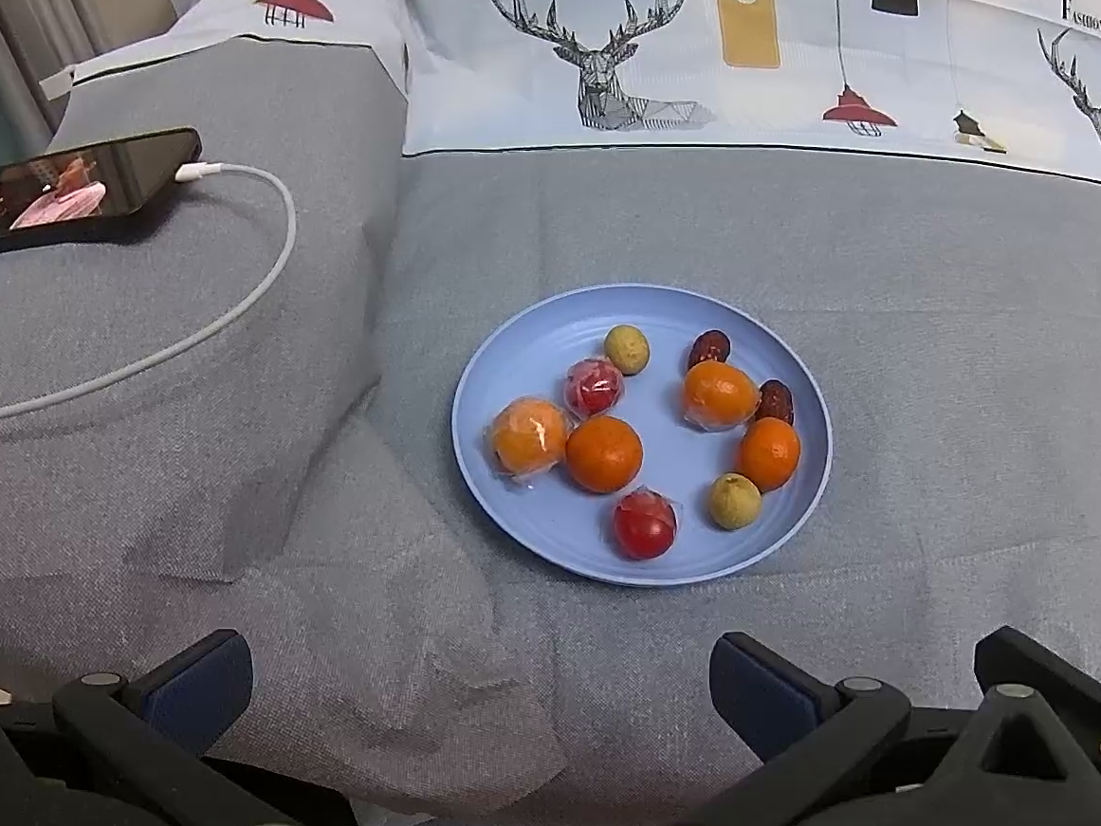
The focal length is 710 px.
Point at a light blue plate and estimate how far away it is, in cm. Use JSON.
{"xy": [697, 564], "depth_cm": 32.3}
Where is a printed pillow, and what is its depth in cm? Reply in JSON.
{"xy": [697, 24], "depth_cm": 56.3}
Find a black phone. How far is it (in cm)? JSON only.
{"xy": [66, 196], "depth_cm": 28.2}
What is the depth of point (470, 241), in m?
0.49
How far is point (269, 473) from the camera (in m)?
0.27
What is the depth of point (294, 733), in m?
0.22
